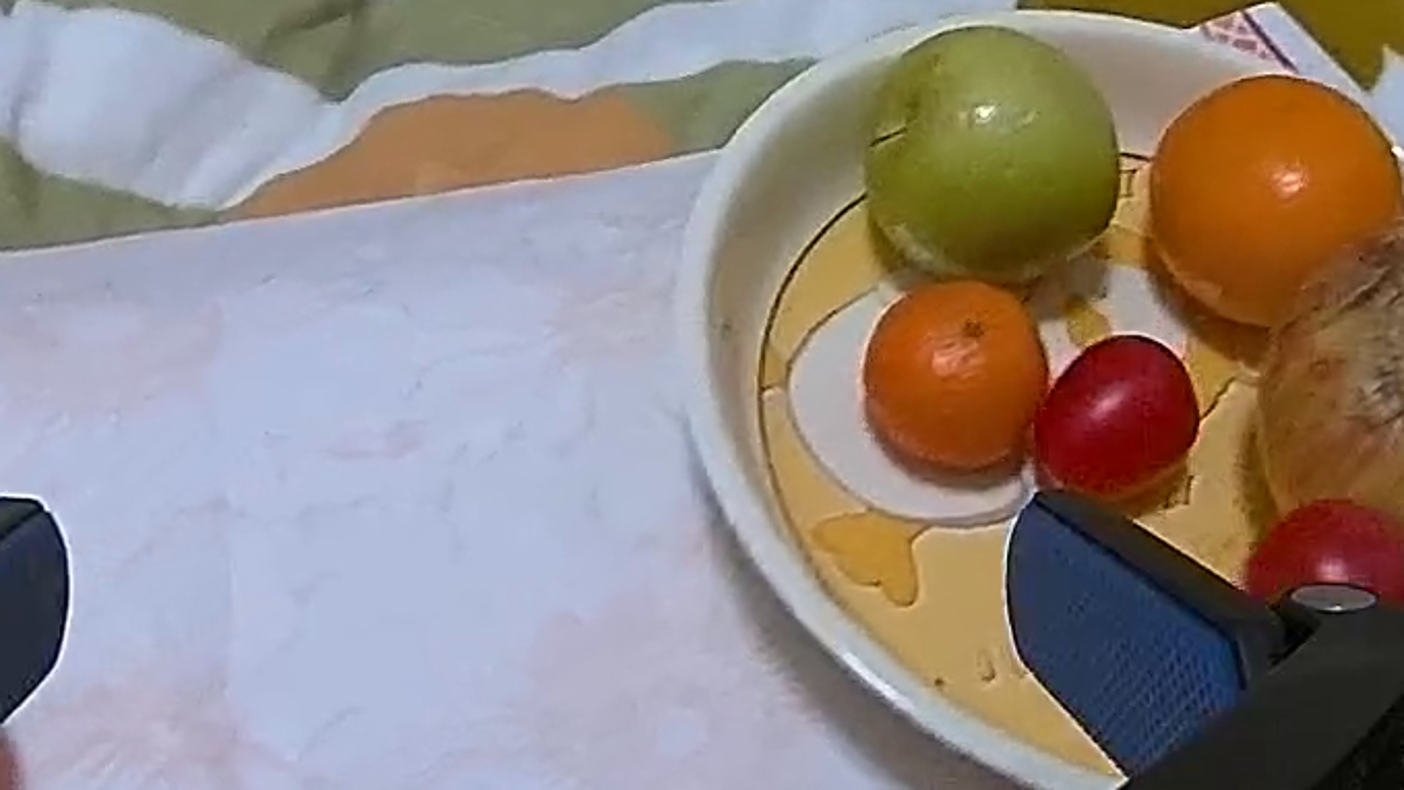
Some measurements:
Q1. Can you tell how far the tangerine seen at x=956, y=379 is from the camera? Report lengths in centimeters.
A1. Approximately 27.8 cm

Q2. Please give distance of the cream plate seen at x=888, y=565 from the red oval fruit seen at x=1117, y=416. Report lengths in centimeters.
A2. Approximately 5.2 cm

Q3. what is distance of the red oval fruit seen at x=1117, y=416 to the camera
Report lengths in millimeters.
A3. Approximately 274 mm

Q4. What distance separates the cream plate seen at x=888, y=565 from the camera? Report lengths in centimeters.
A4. Approximately 27.6 cm

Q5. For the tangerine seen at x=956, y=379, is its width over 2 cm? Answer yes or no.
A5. Yes

